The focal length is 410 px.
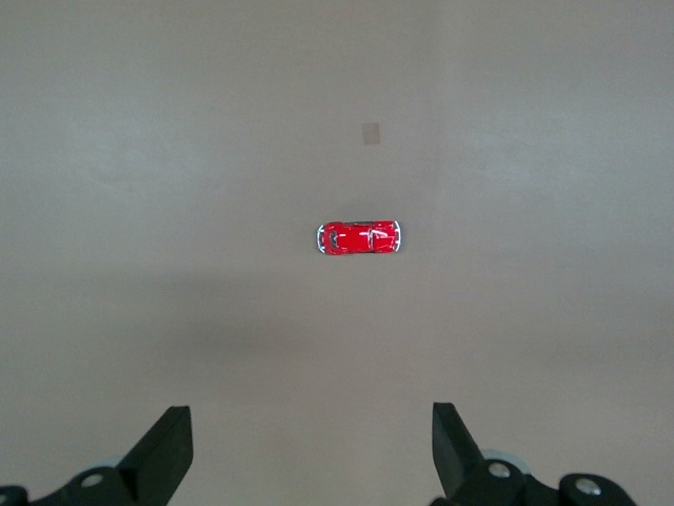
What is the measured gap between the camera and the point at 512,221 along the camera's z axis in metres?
0.579

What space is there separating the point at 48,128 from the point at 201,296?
332mm

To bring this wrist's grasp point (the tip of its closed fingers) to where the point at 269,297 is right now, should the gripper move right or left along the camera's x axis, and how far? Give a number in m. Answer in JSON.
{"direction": "left", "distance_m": 0.096}

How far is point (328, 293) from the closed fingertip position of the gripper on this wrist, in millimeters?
441

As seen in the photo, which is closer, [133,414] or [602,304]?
[602,304]

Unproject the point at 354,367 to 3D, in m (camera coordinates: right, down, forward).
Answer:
(0.021, 0.166, 0.617)

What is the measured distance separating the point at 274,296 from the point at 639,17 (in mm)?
625

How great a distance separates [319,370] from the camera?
2.036ft

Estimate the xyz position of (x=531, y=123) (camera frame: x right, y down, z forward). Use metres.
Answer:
(0.264, -0.185, 0.561)

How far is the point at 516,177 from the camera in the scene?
571 mm

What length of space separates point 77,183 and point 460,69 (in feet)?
1.894

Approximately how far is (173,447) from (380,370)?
50.7 cm

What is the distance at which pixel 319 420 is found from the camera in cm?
63.1

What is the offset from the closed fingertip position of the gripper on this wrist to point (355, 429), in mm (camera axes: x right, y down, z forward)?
(34, 204, 465)

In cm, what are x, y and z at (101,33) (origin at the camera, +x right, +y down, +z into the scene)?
(-33.8, -31.7, 57.3)

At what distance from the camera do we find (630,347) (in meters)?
0.592

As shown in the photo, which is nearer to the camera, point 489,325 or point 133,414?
point 489,325

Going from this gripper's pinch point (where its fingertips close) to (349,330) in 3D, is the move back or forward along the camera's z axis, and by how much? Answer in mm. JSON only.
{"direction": "forward", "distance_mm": 446}

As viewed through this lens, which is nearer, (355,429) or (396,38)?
(396,38)

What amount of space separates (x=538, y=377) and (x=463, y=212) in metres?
0.273

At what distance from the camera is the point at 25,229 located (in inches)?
24.16

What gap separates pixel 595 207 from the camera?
57.0cm

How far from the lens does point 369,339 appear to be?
2.005 ft

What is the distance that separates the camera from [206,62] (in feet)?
1.874

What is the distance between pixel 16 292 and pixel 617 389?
926 mm
